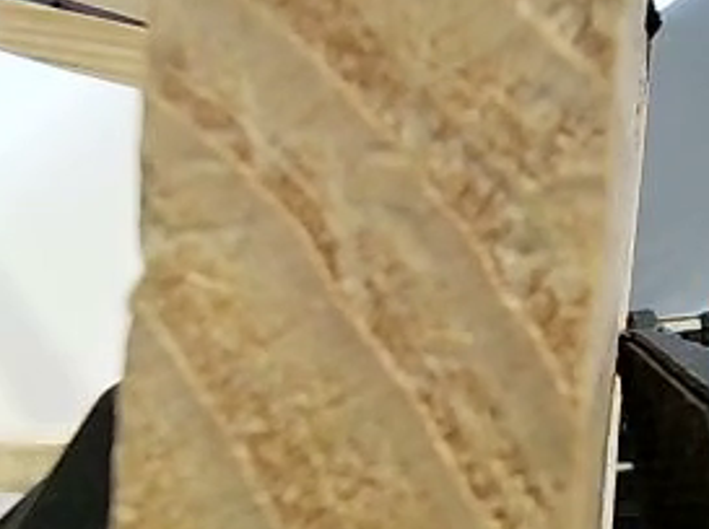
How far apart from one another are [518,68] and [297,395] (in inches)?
1.15

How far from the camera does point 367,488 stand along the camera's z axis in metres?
0.058

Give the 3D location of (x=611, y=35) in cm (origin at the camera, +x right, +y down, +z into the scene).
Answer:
(1.9, -1.7, 5.6)

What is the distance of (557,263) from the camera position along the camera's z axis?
56 millimetres

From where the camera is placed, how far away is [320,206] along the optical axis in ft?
0.196

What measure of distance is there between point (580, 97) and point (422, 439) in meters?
0.028

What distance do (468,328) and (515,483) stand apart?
1.2 cm

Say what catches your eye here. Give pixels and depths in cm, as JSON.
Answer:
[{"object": "board", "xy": [396, 258], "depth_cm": 5.8}]

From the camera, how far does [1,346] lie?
1.334ft

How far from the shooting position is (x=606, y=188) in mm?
56

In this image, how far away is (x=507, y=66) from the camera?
5.7cm

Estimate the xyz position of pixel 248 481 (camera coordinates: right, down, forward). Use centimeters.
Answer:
(-0.8, 1.6, 6.0)

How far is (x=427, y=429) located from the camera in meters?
0.057

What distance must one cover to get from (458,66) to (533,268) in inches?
0.63

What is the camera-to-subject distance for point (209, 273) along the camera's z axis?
0.200ft
